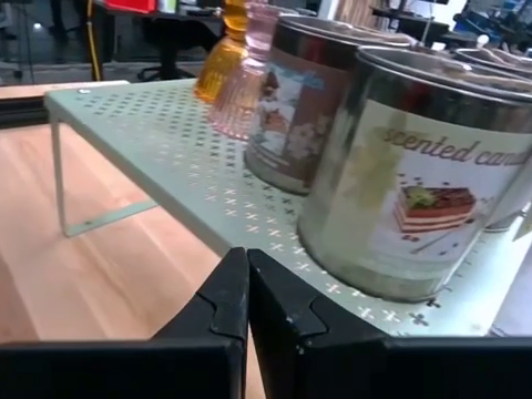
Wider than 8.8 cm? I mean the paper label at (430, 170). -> no
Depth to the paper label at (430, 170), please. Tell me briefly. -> Depth: 12.2 cm.
